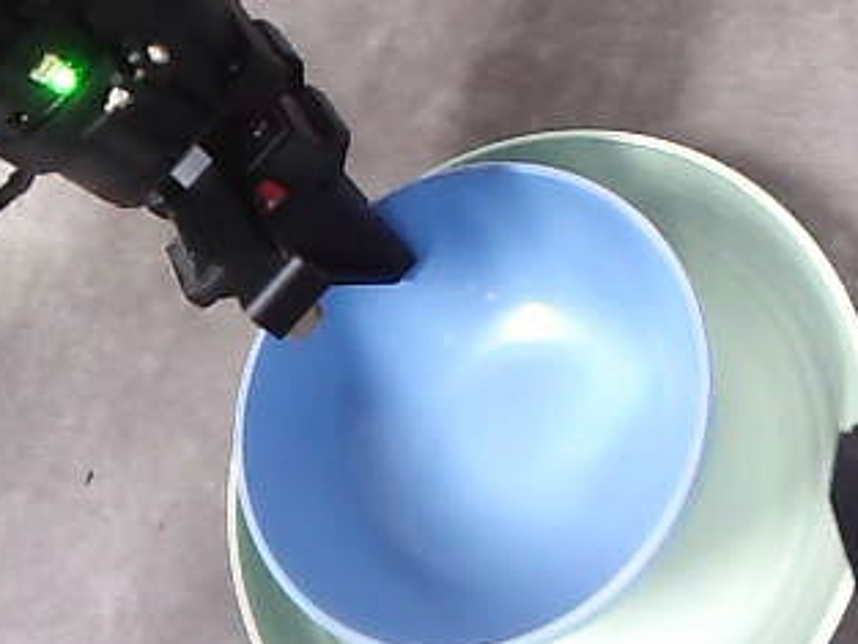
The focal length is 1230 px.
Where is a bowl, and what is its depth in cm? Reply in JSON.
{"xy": [470, 456], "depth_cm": 37.3}
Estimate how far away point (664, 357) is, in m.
0.343
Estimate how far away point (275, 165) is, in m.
0.319
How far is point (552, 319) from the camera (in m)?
0.376
